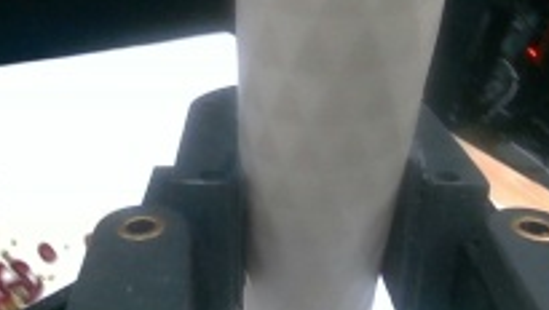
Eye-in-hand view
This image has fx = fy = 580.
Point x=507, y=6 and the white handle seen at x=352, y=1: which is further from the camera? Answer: Point x=507, y=6.
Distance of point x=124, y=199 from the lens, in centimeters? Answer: About 38.1 cm.
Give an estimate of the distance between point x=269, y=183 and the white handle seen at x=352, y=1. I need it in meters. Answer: About 0.028 m.
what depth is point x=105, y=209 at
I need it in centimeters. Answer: About 37.0 cm.
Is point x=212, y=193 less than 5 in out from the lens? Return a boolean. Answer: True
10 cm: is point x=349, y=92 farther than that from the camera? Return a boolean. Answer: False
